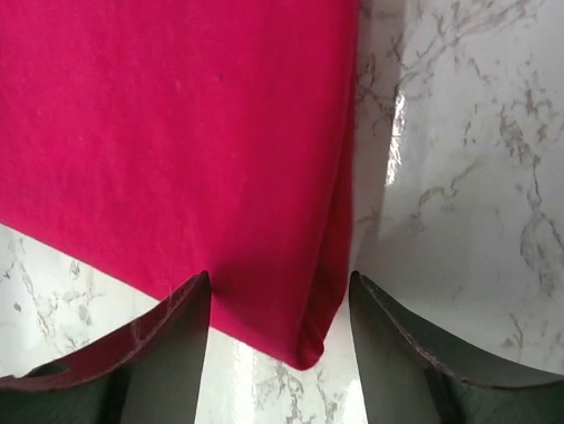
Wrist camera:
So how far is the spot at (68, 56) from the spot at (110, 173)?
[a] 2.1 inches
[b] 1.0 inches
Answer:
a
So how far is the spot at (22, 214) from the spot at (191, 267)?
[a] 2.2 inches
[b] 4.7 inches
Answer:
b
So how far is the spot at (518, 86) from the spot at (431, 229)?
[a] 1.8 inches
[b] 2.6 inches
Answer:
a
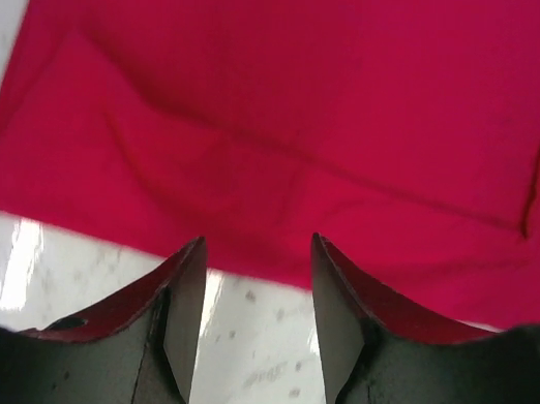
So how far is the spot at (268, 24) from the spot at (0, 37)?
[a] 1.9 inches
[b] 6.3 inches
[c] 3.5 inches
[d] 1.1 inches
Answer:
b
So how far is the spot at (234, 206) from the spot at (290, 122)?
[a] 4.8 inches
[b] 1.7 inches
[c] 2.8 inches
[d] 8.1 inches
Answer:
c
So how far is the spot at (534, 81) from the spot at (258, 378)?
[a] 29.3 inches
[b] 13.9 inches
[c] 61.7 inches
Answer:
b
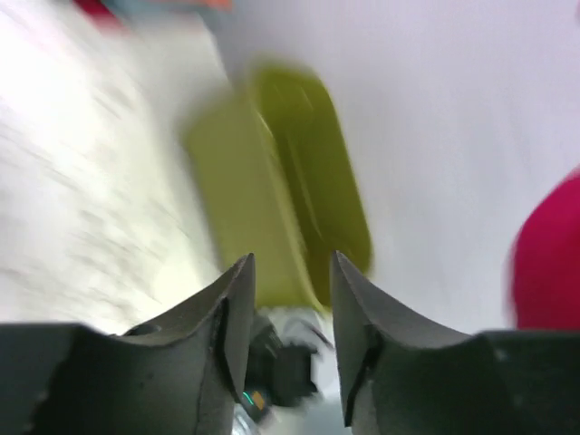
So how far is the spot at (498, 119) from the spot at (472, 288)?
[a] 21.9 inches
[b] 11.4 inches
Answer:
b
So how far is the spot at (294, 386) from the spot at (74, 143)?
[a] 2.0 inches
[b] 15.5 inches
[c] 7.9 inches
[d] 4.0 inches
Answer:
b
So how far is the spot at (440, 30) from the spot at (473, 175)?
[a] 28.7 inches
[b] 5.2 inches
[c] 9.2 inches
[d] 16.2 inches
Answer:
c
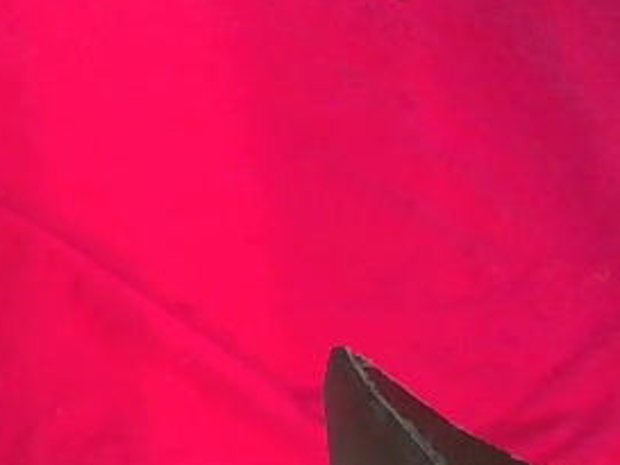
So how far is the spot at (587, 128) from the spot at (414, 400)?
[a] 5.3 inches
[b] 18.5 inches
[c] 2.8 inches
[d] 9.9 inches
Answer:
b
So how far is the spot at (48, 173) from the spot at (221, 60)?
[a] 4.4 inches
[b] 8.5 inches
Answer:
a
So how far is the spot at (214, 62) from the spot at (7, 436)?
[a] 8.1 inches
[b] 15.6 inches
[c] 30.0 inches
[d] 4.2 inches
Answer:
a
